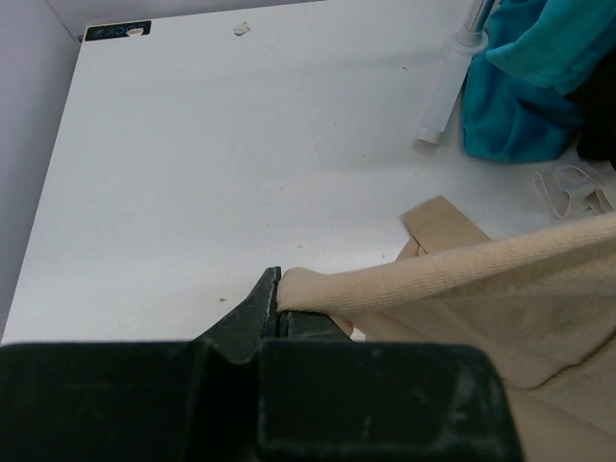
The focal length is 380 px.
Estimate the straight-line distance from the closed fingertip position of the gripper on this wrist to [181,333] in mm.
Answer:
302

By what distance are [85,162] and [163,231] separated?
6.69 inches

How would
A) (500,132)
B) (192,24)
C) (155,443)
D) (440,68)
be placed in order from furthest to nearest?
(192,24) > (440,68) > (500,132) > (155,443)

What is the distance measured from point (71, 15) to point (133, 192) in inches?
14.53

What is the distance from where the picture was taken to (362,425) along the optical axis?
0.030 meters

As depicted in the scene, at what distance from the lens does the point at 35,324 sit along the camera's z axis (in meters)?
0.426

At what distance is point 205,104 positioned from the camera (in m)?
0.543

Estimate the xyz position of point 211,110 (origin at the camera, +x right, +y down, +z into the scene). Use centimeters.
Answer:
(-12.8, -17.8, 53.8)

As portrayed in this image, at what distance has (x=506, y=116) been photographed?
1.575ft

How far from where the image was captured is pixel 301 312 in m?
0.098

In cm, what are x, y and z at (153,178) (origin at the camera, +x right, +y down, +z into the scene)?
(-19.4, -7.4, 49.6)

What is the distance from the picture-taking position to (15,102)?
1.702 feet

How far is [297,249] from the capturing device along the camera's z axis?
1.439 feet

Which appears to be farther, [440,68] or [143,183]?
[440,68]

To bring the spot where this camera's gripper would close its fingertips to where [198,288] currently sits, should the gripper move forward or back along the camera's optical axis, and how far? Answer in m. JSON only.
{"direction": "forward", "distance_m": 0.280}

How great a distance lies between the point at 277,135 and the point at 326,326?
45.1cm

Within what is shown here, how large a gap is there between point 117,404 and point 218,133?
521 millimetres

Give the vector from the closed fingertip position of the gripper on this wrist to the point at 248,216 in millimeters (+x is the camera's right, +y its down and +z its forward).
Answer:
(-58, -39, 313)

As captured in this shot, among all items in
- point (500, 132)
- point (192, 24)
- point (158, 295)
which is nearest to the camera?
point (158, 295)

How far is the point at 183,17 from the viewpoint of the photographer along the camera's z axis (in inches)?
24.70

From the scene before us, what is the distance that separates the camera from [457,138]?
0.484 meters

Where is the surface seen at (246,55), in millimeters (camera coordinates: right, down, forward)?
(-83, -276, 578)

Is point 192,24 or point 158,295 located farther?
point 192,24

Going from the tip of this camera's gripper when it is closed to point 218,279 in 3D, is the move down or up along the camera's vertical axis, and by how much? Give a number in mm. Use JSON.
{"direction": "down", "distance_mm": 35}

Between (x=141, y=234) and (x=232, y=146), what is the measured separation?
0.163m

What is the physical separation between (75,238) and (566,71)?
0.525m

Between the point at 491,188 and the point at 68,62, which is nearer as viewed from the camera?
the point at 491,188
